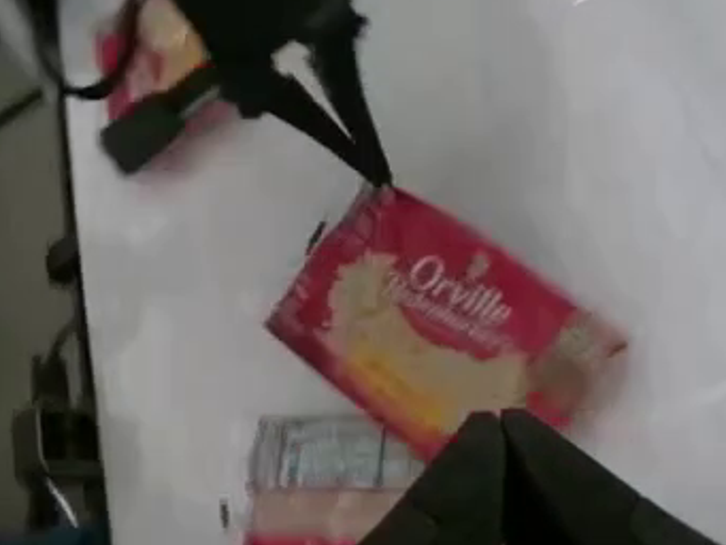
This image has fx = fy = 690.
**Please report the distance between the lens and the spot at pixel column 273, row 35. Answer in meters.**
0.299 meters from the camera.

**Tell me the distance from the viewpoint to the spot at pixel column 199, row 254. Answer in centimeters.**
That's 46.9 centimeters.

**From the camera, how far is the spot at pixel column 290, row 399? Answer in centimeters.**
Depth: 39.8 centimeters.

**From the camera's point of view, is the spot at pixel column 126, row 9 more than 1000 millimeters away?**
no

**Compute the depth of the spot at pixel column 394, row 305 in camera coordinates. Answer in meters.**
It's 0.332 meters away.

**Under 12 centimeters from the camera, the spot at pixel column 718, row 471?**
no

